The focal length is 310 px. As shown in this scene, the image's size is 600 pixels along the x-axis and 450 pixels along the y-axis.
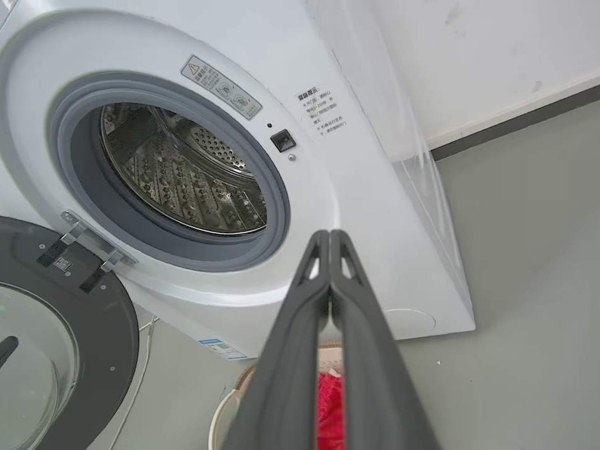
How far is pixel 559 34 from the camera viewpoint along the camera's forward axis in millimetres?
645

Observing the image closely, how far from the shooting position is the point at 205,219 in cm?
76.4

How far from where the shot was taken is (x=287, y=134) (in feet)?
1.120

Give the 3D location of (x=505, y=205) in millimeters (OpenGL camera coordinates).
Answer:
(484, 47, -681)

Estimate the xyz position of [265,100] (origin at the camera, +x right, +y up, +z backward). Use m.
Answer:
(-0.035, 0.130, -0.320)

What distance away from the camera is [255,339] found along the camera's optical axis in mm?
696

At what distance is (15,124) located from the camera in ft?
1.368

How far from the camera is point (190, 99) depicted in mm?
338

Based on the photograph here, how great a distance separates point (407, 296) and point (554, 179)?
496 mm

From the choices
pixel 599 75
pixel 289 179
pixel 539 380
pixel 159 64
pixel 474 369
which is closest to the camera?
pixel 159 64

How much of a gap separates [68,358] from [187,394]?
435 millimetres

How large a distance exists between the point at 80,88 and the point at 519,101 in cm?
94.9

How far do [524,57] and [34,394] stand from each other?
1.212 metres

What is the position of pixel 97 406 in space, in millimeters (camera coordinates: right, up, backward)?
(-357, -321, -559)

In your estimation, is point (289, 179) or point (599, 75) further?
point (599, 75)

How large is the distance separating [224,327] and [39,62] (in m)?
0.536

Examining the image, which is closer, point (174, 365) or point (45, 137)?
point (45, 137)

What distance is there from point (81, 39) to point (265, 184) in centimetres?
23.6

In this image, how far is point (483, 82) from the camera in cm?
76.0

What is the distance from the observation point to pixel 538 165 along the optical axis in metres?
0.698

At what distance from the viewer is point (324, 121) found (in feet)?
0.996

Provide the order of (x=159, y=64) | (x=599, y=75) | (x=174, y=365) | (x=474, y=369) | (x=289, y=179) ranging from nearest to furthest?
(x=159, y=64) → (x=289, y=179) → (x=474, y=369) → (x=599, y=75) → (x=174, y=365)

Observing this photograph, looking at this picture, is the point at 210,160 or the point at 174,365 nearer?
the point at 210,160
